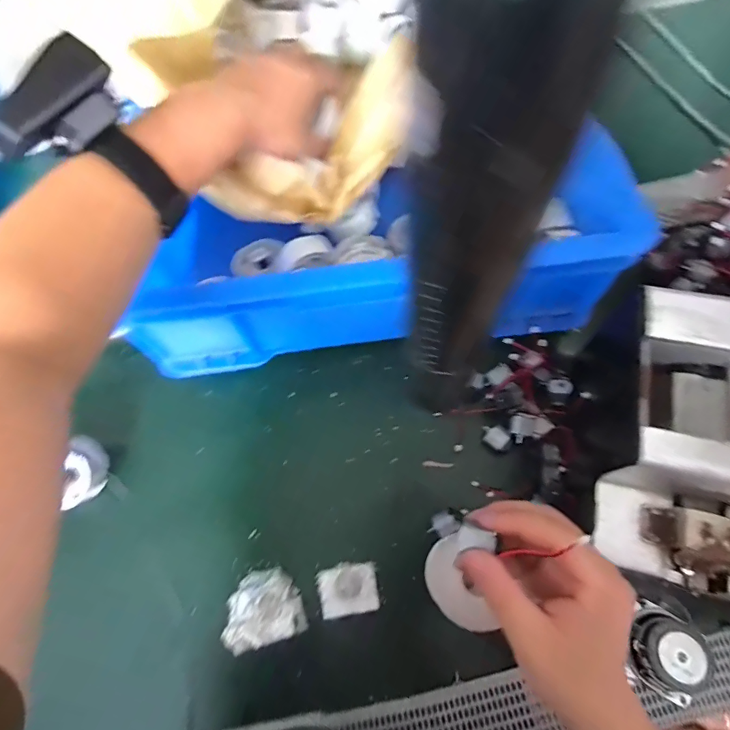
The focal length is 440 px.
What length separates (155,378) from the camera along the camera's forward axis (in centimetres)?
44.4

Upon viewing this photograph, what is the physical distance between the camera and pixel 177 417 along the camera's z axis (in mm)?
430

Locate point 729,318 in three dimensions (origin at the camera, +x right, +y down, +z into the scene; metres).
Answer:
(0.235, -0.030, 0.284)

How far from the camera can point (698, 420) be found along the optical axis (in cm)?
28.4

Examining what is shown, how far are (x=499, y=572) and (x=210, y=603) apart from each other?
0.269 m

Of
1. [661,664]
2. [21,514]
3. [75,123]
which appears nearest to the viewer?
[21,514]

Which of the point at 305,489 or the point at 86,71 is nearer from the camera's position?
the point at 86,71

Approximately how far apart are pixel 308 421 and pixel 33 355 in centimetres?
25.1

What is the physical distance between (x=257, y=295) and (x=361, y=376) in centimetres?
14.5

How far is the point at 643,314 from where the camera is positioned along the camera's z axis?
28.9cm

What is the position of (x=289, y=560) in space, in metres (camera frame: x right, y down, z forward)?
(-0.065, 0.169, 0.380)

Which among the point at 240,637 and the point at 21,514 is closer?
the point at 21,514

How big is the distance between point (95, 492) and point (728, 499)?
19.38 inches

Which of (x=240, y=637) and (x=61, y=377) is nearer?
(x=61, y=377)

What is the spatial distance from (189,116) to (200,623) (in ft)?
1.247

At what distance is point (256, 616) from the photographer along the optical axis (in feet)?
1.191

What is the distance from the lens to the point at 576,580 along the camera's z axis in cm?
21.5

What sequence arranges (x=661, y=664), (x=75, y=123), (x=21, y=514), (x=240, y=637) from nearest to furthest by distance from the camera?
(x=21, y=514)
(x=75, y=123)
(x=661, y=664)
(x=240, y=637)

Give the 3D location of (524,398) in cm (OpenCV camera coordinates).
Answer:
(14.4, 3.1, 39.8)

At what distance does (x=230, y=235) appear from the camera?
1.572 ft

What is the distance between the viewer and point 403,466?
0.406 meters

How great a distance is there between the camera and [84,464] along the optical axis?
0.392 meters

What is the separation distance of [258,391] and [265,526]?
127 millimetres
